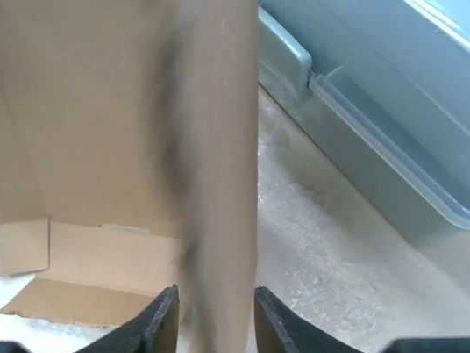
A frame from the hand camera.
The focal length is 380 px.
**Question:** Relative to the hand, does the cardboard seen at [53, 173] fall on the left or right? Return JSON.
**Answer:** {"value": "left"}

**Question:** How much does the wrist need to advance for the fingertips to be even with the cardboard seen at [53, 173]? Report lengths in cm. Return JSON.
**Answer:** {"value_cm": 19.1}

